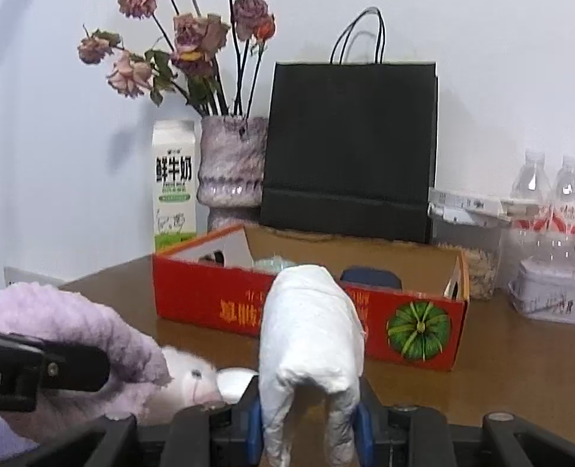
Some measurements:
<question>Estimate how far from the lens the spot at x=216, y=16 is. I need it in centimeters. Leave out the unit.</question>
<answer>58.4</answer>
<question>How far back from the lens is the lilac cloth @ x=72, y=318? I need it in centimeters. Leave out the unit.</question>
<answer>16.0</answer>
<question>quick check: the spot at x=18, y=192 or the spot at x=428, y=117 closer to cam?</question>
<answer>spot at x=428, y=117</answer>
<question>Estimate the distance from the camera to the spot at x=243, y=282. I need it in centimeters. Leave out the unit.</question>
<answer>43.1</answer>
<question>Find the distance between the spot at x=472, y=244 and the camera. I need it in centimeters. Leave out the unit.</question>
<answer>58.4</answer>
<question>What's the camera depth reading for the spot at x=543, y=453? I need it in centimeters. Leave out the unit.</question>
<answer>6.8</answer>
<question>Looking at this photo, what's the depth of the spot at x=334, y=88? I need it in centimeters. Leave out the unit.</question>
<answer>62.2</answer>
